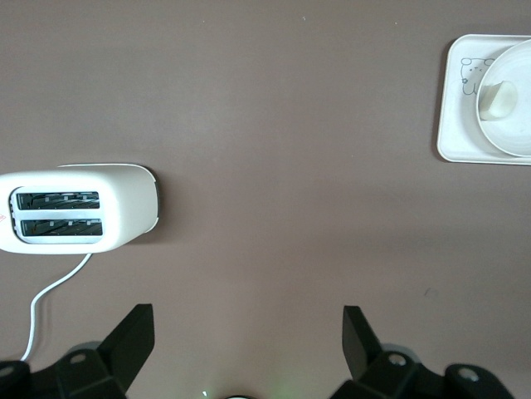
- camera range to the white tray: 59 centimeters
